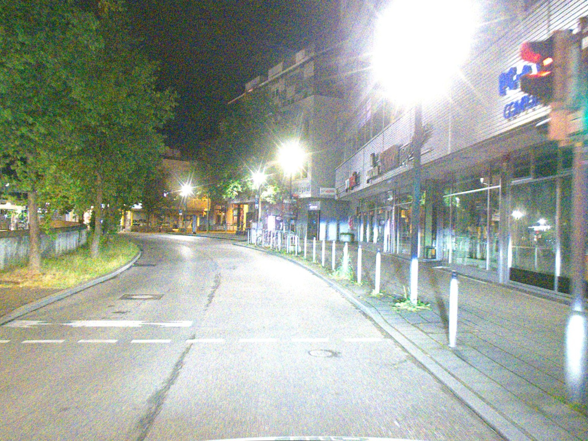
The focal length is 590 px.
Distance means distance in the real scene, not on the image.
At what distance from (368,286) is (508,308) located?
3.80m

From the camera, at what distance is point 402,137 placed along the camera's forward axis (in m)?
20.3

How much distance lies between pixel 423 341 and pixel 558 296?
601cm

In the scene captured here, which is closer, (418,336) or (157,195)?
(418,336)

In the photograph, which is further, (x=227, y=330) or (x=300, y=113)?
(x=300, y=113)

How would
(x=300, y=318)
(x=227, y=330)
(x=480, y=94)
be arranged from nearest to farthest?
1. (x=227, y=330)
2. (x=300, y=318)
3. (x=480, y=94)

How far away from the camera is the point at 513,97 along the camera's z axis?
11.4 metres

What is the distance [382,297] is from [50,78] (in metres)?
8.39

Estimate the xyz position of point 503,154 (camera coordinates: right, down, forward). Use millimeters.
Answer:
(5387, -1607, 15274)

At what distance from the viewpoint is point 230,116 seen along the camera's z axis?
5003 cm

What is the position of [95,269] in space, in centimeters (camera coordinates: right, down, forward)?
(-600, 141, 1792)

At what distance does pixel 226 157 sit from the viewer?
45.7m

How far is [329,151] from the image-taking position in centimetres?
4731

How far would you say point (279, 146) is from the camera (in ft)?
150

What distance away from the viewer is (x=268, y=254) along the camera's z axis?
28.8 meters

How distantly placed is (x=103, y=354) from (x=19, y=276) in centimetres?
817

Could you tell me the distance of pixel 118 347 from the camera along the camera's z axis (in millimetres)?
7412

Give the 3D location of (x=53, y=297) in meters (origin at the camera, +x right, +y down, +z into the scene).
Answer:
(-4.60, 1.40, 11.32)

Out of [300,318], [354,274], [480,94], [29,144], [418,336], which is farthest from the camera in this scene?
[354,274]

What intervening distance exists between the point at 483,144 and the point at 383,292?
3.89 m

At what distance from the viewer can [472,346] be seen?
7289 millimetres

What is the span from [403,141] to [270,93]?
129 ft
